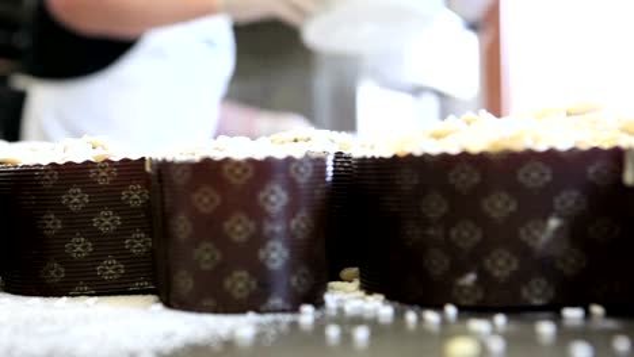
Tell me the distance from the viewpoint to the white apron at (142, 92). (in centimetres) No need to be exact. 208 cm
